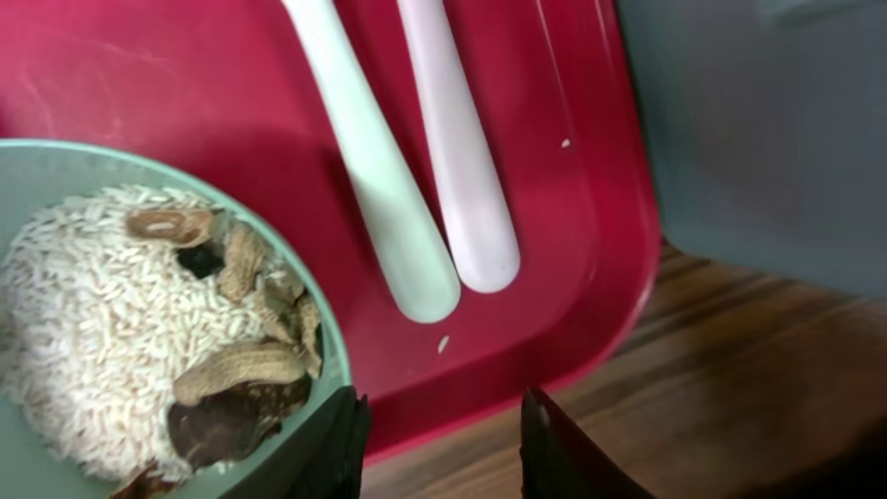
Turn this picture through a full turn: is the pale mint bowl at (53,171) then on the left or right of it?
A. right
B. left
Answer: B
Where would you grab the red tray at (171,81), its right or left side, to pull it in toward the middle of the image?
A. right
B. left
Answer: A
